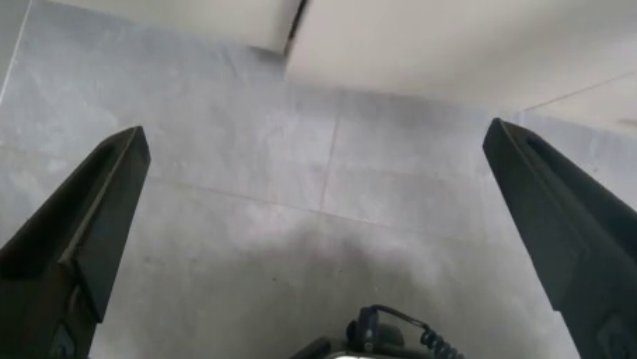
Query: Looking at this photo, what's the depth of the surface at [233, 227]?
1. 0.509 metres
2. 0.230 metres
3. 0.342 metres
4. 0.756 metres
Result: 4.
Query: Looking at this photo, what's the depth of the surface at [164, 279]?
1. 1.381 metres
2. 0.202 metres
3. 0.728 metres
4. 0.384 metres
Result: 3.
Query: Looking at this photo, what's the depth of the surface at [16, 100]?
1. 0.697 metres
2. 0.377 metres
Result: 1.
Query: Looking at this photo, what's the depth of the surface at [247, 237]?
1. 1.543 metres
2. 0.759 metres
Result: 2.
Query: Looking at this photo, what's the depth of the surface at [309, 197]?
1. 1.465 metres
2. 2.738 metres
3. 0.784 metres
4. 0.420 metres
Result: 3.
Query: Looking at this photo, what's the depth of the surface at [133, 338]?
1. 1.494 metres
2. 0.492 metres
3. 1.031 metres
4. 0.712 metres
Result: 4.
